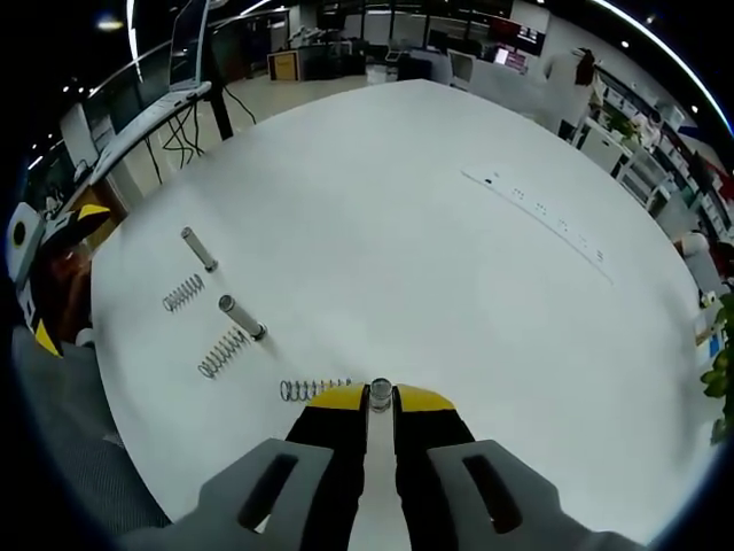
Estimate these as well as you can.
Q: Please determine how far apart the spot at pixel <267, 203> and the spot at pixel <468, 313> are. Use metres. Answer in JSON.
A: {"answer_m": 0.257}
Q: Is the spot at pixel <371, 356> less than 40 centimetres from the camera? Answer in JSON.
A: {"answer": true}
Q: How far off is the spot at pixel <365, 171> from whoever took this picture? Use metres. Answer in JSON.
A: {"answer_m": 0.306}
